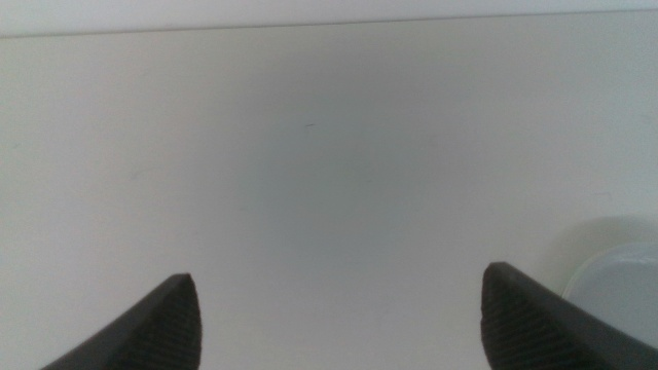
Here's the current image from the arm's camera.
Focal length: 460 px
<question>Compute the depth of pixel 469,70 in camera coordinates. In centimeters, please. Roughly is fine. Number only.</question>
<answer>48</answer>
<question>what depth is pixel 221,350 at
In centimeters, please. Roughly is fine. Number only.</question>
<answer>34</answer>
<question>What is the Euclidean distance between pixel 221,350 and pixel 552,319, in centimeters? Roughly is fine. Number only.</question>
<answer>30</answer>
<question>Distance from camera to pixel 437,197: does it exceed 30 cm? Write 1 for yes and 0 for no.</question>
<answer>1</answer>
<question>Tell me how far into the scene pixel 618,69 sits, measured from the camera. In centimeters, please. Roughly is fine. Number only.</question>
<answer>50</answer>
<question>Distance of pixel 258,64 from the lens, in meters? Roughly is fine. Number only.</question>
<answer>0.46</answer>
